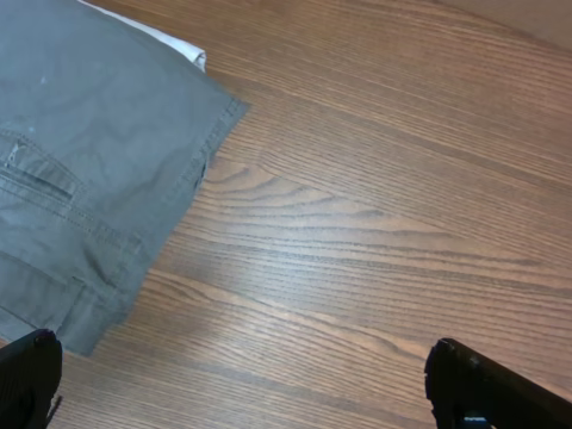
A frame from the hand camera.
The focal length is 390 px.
Operator: Lining up with the grey cloth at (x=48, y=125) — what's the left/right and up/down move for the gripper?
Robot: 160 millimeters to the left, then 1 millimeter up.
Operator: How far ahead of the fingertips, in the direction they point, is the grey cloth?
Robot: 239 millimeters.
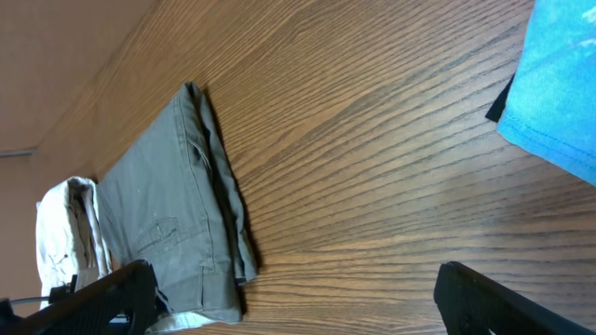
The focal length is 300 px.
Operator: How far ahead of the fingertips, in the direction they point, is the grey cloth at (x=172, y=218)?
Robot: 267 millimeters.
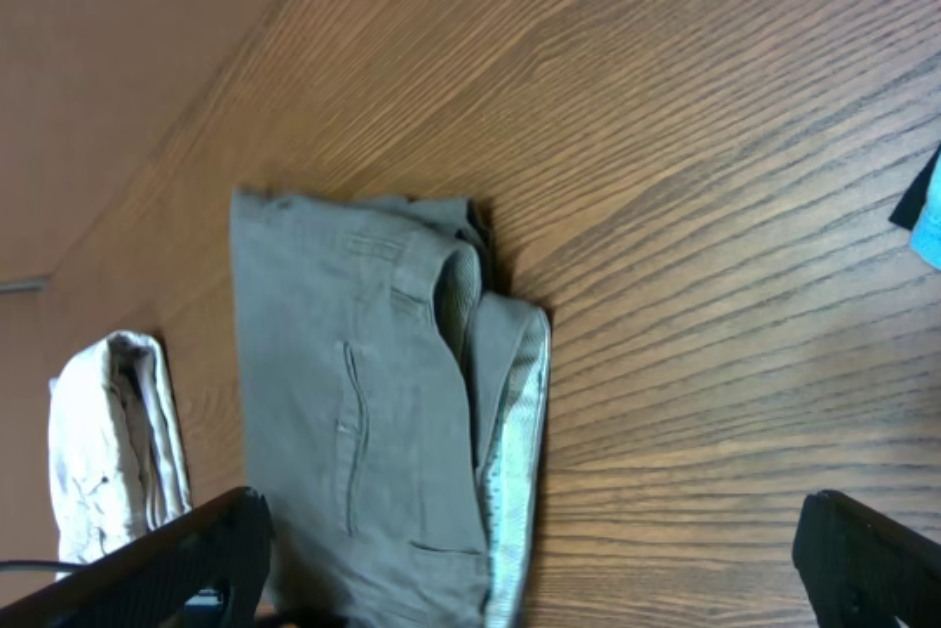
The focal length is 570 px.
Operator: How far ahead of the fingertips, in the direction they point, is the grey cloth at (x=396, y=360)?
Robot: 209 millimeters.
